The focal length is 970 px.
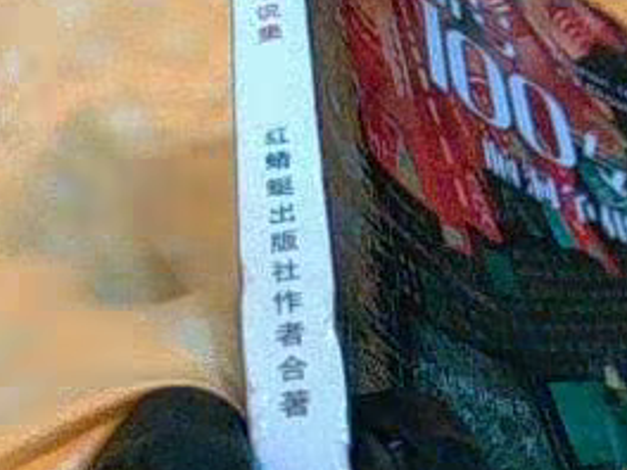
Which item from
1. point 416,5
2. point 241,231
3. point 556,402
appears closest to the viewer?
point 241,231

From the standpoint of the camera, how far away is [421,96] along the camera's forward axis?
6.94 inches

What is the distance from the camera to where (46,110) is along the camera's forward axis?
0.26 meters

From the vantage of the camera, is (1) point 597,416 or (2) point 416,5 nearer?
(1) point 597,416

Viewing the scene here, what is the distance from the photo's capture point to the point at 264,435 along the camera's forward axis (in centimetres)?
7.8

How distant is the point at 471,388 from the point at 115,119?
0.14 meters

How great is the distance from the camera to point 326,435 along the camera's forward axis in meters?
0.08

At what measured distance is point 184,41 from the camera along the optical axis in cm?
28.0

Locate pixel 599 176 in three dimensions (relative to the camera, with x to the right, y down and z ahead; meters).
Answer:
(0.061, -0.012, 0.216)

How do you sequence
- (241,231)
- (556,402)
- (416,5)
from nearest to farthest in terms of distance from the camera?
(241,231), (556,402), (416,5)

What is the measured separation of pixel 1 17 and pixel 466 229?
0.628 feet

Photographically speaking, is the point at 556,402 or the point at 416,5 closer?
the point at 556,402

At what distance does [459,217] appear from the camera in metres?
0.17

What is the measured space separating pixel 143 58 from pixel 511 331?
6.07 inches

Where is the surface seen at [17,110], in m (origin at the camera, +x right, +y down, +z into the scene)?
(-0.080, -0.034, 0.263)

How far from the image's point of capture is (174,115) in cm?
25.4

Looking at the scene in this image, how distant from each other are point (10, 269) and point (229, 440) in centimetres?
15.0

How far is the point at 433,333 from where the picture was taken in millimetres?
141

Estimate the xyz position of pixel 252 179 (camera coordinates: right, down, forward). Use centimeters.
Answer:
(-0.6, -0.5, 9.7)

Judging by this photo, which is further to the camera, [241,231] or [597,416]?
[597,416]

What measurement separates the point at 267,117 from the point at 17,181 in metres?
0.15

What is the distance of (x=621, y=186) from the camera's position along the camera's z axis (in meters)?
0.22
